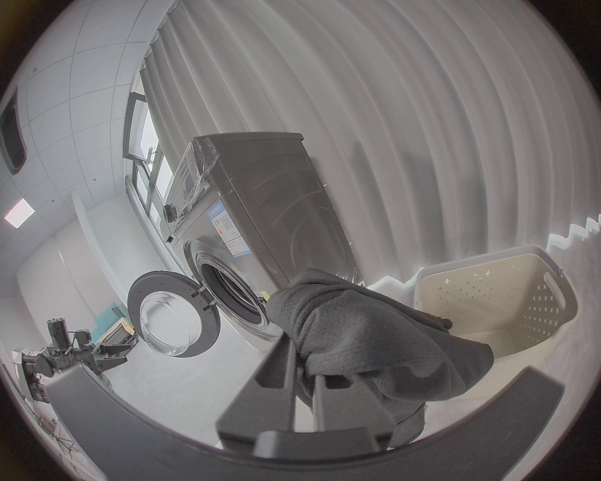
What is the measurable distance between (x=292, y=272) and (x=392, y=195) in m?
0.546

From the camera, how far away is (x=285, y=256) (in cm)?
33.9

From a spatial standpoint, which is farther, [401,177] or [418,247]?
[418,247]

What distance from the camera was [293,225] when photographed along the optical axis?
0.380 meters

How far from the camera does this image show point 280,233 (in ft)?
1.120

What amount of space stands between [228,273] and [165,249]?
3.809 metres

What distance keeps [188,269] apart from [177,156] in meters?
1.128

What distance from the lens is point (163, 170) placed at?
72.85 inches

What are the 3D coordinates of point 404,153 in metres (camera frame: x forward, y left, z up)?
(0.540, -0.420, 0.349)

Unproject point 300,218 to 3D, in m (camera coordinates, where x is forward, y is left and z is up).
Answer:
(0.408, 0.000, 0.054)

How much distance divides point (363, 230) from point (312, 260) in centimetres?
46.7

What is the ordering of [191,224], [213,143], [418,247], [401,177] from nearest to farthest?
[213,143] → [191,224] → [401,177] → [418,247]

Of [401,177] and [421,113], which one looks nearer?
[421,113]

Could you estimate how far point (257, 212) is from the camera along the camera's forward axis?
0.305 metres

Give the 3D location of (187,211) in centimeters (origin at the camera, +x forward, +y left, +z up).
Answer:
(33.2, 26.5, 6.6)

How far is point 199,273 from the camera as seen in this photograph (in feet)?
1.827

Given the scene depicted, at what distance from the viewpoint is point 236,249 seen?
0.308 m

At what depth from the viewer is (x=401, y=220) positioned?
65.2 centimetres

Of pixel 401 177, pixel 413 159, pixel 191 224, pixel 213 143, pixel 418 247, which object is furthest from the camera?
pixel 418 247

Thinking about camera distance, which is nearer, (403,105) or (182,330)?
(403,105)

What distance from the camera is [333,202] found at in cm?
70.8

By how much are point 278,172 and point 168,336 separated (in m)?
0.824

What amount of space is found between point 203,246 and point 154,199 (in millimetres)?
3133
